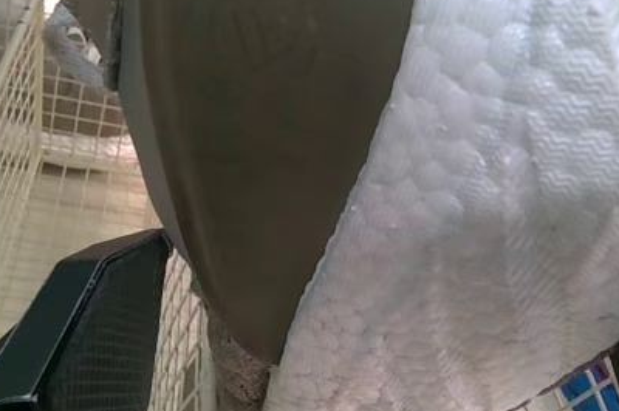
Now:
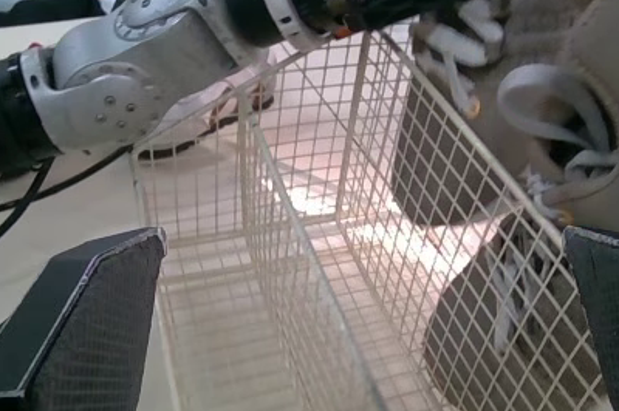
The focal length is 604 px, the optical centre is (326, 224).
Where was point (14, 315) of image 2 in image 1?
on the gripper
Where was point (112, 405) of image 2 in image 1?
on the gripper
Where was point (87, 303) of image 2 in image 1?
on the gripper
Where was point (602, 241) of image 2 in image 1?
on the gripper
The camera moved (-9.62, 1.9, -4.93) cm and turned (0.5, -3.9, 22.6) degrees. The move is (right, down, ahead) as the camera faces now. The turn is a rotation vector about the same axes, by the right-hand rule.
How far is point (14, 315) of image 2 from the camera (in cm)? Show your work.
Same point in image 1: it moves with the camera, so can't triangulate
Estimated depth ≈ 6.8 cm
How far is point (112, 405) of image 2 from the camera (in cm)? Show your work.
Same point in image 1: it moves with the camera, so can't triangulate
Estimated depth ≈ 7.9 cm
